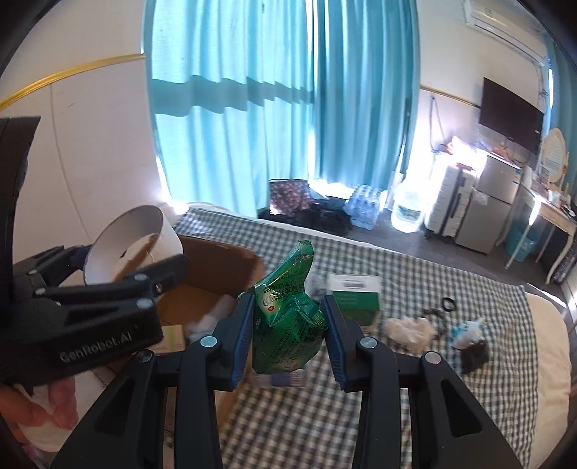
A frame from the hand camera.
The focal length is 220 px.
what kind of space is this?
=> It's an indoor room that looks like a bedroom or living space, with a curtained window at the back.
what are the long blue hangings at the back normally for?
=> They're curtains, used to cover a window for privacy and to block light.
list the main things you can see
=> A black gripper, a shiny green packet, an open cardboard box, a roll of tape, a green and white box, some small crumpled items, curtains and a dark screen on the wall.
I'd like the distance from the camera to the point @ (409,330). Answer in a sentence.
=> The camera sees the point @ (409,330) at a depth of 314 mm.
In this picture, how far from the camera is the crumpled green foil packet @ (289,325)? Answer in a sentence.
=> Relative to the camera, the crumpled green foil packet @ (289,325) sits at a depth of 98 mm.
Could you estimate how far point (386,275) is from the camera? Tell me briefly.
=> The distance from the camera to point (386,275) is 447 mm.
